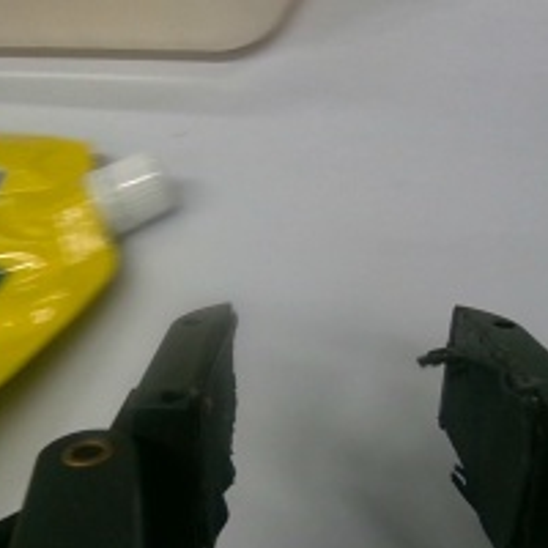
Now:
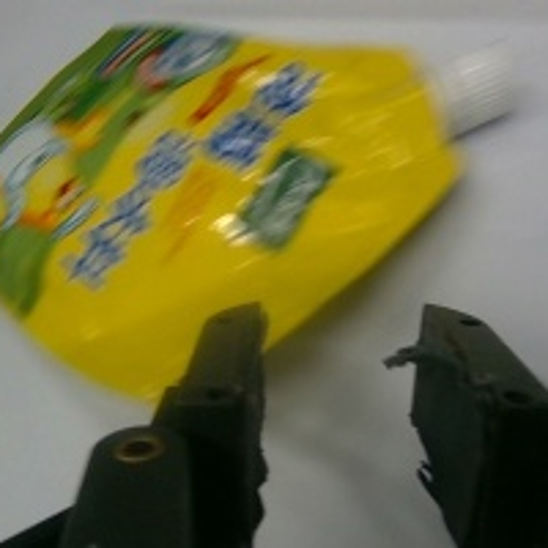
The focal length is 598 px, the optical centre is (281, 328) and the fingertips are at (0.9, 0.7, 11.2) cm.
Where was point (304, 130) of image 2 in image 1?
out of view
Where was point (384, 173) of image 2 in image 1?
[52, 273]
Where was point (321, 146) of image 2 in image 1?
out of view
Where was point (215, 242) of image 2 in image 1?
out of view
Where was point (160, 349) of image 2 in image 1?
out of view
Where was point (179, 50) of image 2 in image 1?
out of view
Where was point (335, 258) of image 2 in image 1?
out of view
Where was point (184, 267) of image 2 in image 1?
out of view
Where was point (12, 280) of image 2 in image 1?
out of view
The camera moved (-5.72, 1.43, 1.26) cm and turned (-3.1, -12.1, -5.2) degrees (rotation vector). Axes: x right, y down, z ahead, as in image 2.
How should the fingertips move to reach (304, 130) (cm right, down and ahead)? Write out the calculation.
Match in image 1: out of view, so can't triangulate
Estimated depth: about 18.6 cm
Right of the camera = (x - centre x) * depth / focal length = (304 - 281) * 18.6 / 598 = 0.7 cm
Down from the camera = (y - centre y) * depth / focal length = (130 - 328) * 18.6 / 598 = -6.2 cm
From the fingertips = (right, down, depth) - fingertips = (0.7, -6.2, 18.6) - (0.9, 0.7, 11.2) = (-0.2, -6.9, 7.4) cm
Between the fingers? no
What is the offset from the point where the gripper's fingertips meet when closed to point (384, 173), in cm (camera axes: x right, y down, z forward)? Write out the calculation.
Match in image 1: (52, 273)
Lens distortion: small
With the camera's turn undone = (52, 273) rotated by (3.1, 12.1, 5.2) degrees = (194, 230)
Disparity in x = 194 - 384 = -190 px
Pixels from centre = 194 - 281 = -87 px
Depth = (focal length * move right - pixels from centre * move ahead) / disparity = (598 * (-5.72) - (-87) * 1.26) / (-190) = (-3420.56 - (-109.62)) / (-190) = -3310.94 / (-190) = 17.4 cm
Right of the camera = (x - centre x) * depth / focal length = (384 - 281) * 17.4 / 598 = 3.0 cm
Down from the camera = (y - centre y) * depth / focal length = (173 - 328) * 17.4 / 598 = -4.5 cm
From the fingertips = (right, down, depth) - fingertips = (3.0, -4.5, 17.4) - (0.9, 0.7, 11.2) = (2.1, -5.2, 6.2) cm
Between the fingers? no
